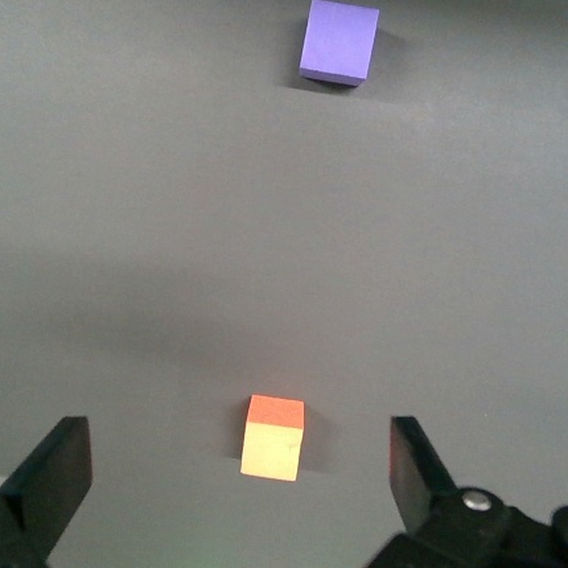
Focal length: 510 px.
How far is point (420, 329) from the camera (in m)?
0.561
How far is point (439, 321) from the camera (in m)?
0.558
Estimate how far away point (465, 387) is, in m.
0.571
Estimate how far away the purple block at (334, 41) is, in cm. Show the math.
Actual size ≈ 6.0 cm
Endpoints: (306, 37), (371, 48)
Apparent size = √((371 - 306)² + (48 - 37)²) = 66 px
Depth = focal length · actual size / apparent size = 510 · 6.0 / 66 = 46.4 cm
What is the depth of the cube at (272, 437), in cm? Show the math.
Actual size ≈ 8.3 cm
Endpoints: (267, 477), (278, 398)
Apparent size = √((278 - 267)² + (477 - 398)²) = 80 px
Depth = focal length · actual size / apparent size = 510 · 8.3 / 80 = 52.9 cm
